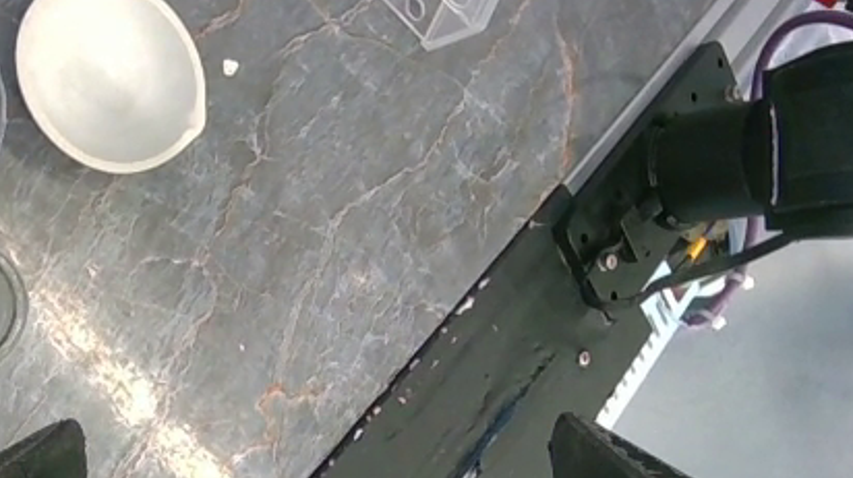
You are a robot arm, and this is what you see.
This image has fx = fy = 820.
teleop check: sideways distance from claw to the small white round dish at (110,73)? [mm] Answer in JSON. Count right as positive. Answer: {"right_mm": -72}
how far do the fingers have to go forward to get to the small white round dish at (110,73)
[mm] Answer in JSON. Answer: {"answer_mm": 166}
